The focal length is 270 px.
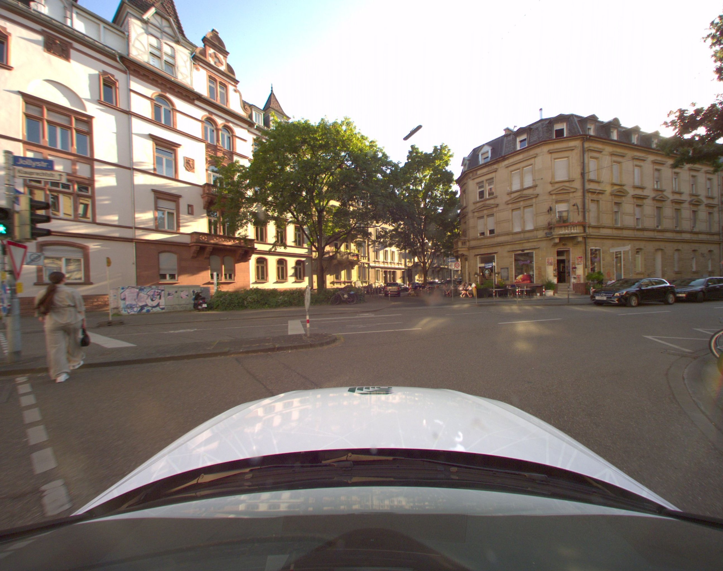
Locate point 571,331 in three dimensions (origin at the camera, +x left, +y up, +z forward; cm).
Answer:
(-611, -139, 807)

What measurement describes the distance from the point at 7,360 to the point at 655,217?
38.9 m

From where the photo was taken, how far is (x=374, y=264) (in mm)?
42746

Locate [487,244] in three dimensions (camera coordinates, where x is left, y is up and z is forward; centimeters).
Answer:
(-1165, 370, 2602)

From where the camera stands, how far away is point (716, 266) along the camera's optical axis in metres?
27.6

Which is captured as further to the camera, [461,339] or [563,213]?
[563,213]

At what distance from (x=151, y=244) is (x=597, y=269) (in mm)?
35041

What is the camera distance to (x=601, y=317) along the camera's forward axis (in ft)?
33.8

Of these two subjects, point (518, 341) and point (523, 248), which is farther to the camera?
point (523, 248)

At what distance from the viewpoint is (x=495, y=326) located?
29.3ft

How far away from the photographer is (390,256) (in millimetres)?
46802

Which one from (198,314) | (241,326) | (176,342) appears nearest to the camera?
(176,342)

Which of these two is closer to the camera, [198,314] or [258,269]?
[198,314]

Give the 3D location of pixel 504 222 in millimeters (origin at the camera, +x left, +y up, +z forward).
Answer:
(-12661, 5562, 24842)

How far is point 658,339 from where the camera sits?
22.6ft

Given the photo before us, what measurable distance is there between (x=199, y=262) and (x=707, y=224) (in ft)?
158

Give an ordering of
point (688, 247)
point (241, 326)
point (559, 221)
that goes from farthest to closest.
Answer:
point (688, 247) → point (559, 221) → point (241, 326)

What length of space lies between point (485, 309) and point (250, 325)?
1176 centimetres

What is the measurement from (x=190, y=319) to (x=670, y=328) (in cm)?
1880

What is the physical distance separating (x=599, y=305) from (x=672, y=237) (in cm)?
1879

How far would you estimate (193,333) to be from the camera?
9.24m

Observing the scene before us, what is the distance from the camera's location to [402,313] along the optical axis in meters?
14.1

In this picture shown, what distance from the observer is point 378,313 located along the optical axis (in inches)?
569
